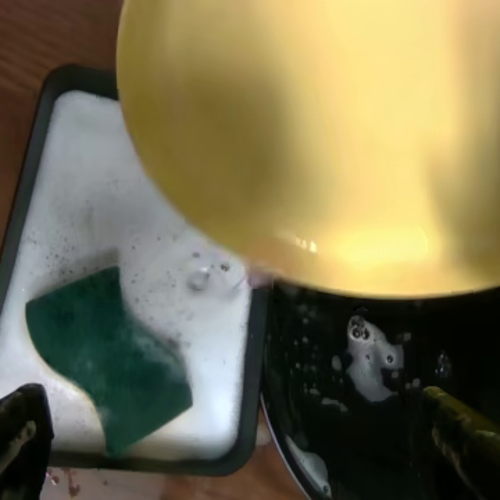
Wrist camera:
Operator: How should I move — left/right, up/down — so the gripper aims at the yellow plate near (396, 127)?
Robot: 6.3 centimetres to the right and 3.9 centimetres up.
Operator: What direction, left or right, puts the gripper in line with the tray near (9, 264)?
Robot: Left.
Operator: need to line the fingers up with the sponge near (111, 363), which way, left or right?
Robot: Left.
Operator: Camera distance of the sponge near (111, 363)?
Robot: ~30.1 centimetres.
Operator: How far does the TCP still need to travel forward to reach the level of the yellow plate near (396, 127)?
Robot: ~10.2 centimetres.
